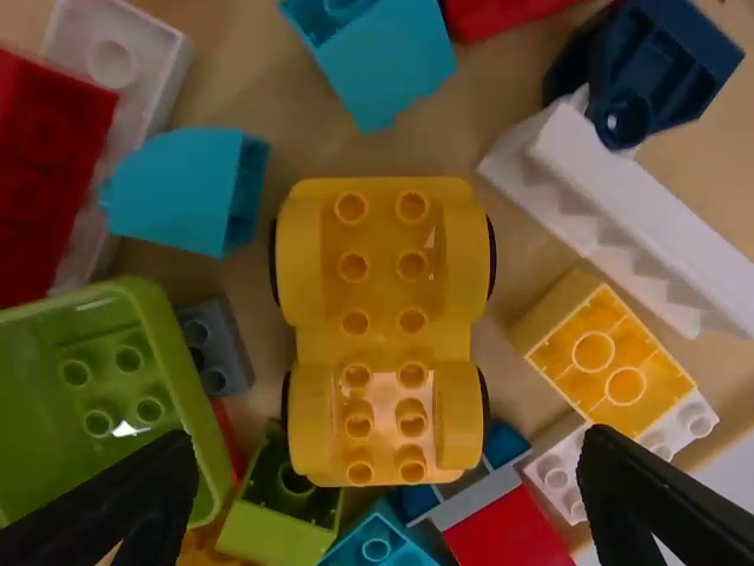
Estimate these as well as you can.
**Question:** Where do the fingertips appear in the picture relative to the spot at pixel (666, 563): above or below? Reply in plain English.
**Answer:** In the picture, the fingertips are above the spot at pixel (666, 563).

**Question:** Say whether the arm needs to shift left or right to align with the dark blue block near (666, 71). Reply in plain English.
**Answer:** With the gripper as reference, the dark blue block near (666, 71) sits to the right.

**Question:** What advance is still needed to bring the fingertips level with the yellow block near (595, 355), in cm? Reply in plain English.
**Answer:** Measured along the approach axis, the fingertips are short of the yellow block near (595, 355) by 4.8 centimeters.

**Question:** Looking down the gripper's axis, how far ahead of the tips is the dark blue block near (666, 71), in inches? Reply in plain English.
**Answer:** The remaining forward travel before the fingers are even with the dark blue block near (666, 71) is 2.2 inches.

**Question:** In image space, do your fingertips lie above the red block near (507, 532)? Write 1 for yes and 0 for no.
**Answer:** 1.

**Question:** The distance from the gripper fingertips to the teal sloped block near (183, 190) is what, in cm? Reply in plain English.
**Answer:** The teal sloped block near (183, 190) lies roughly 8.1 centimeters from the fingertips.

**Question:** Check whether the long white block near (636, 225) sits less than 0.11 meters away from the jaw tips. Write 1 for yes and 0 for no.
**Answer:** 1

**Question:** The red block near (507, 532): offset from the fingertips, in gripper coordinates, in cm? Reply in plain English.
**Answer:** Using the gripper's own axes, the move from the fingertips to the red block near (507, 532) is 3.9 centimeters to the right, 6.6 centimeters down and 3.0 centimeters forward.

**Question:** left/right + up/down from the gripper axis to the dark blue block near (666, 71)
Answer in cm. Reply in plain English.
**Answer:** In gripper coordinates, pointing the fingers straight at the dark blue block near (666, 71) calls for a shift of 7.0 centimeters to the right and 7.1 centimeters up.

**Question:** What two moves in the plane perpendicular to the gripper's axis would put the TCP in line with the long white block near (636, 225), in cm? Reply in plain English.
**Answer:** Aligning the claw with the long white block near (636, 225) in the gripper's own frame takes 6.3 centimeters to the right and 3.6 centimeters up.

